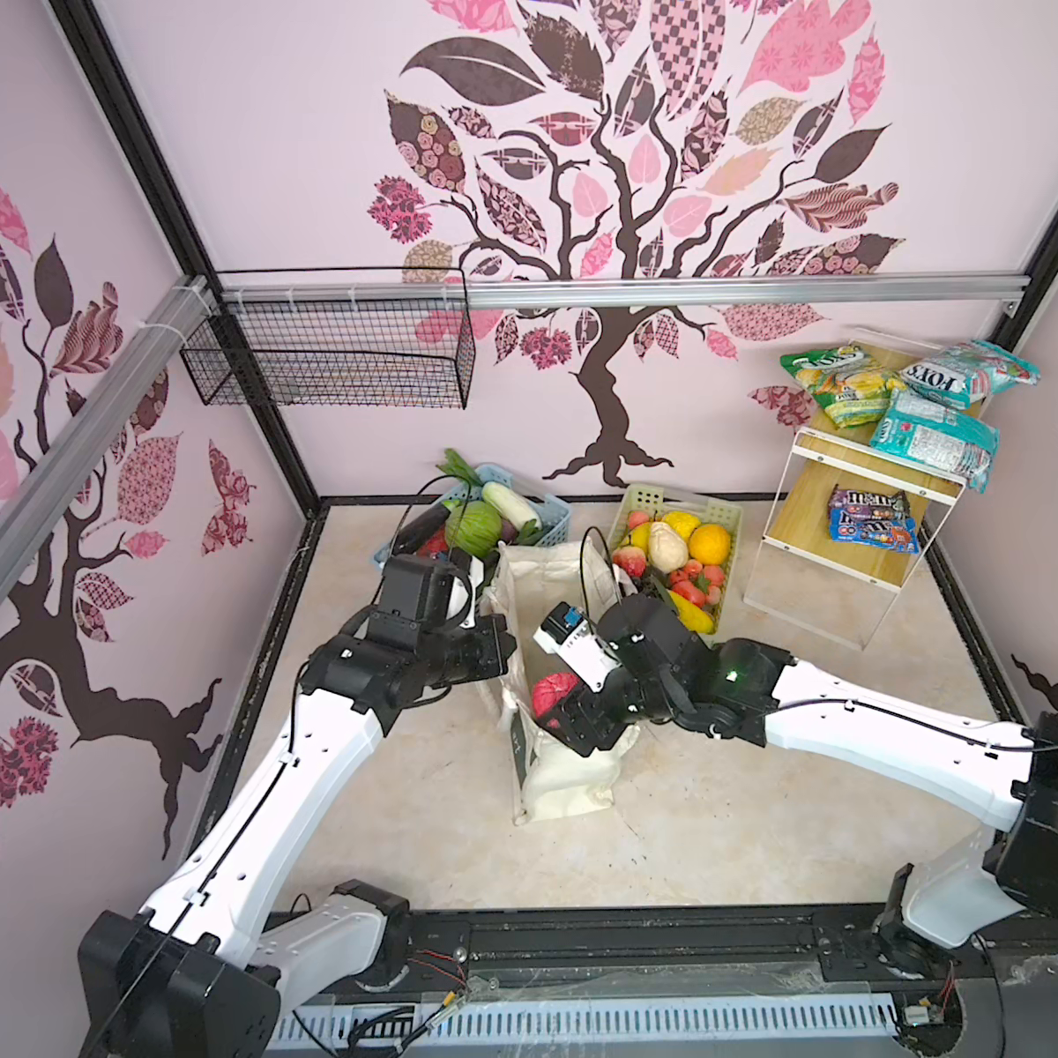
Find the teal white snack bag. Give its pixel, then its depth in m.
(968, 375), 0.835 m
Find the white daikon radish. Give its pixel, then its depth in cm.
(518, 510), 115.3 cm
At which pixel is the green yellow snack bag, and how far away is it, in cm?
(848, 385), 86.1 cm
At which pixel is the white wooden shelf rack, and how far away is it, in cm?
(884, 453), 78.2 cm
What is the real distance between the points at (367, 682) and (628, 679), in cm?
24.6
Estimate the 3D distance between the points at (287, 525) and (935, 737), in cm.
112.2
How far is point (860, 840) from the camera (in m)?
0.843
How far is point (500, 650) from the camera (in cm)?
67.1
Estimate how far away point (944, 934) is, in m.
0.625
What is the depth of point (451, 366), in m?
0.835
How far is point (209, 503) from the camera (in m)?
0.968
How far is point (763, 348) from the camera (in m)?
1.047
